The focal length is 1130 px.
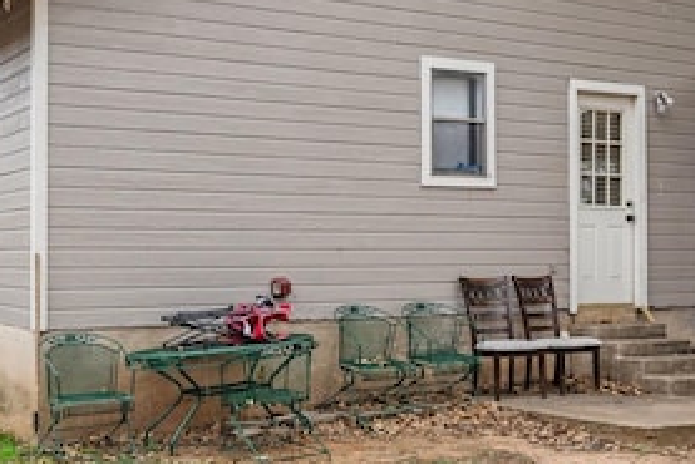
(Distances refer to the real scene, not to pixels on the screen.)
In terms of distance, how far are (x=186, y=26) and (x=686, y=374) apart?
5411 millimetres

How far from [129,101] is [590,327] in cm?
489

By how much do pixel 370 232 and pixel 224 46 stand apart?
2.01 meters

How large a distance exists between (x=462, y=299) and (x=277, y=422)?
2200mm

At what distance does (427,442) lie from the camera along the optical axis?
834 centimetres

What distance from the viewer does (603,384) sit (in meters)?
10.4

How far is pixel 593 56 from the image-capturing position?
10.9 m

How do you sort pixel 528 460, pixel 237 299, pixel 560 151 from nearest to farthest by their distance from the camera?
pixel 528 460, pixel 237 299, pixel 560 151

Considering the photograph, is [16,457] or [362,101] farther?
[362,101]

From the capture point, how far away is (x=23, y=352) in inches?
334

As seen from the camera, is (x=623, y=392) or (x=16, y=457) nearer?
(x=16, y=457)

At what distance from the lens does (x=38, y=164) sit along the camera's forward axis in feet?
26.9

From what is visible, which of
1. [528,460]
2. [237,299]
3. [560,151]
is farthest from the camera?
[560,151]

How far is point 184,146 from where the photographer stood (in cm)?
886

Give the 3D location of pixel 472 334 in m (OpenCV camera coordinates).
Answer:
(1.12, 0.91, 10.06)

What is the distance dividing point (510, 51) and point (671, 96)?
79.6 inches

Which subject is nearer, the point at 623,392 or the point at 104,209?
the point at 104,209

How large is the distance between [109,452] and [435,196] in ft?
12.2

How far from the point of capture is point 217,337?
8.52 meters

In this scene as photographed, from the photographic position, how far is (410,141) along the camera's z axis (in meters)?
9.89

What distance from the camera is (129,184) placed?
8604 mm

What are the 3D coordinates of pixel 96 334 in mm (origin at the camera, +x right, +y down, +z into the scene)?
(-1842, 755, 8382)

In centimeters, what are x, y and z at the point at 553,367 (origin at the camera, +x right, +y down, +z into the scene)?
(195, 128, 1070)
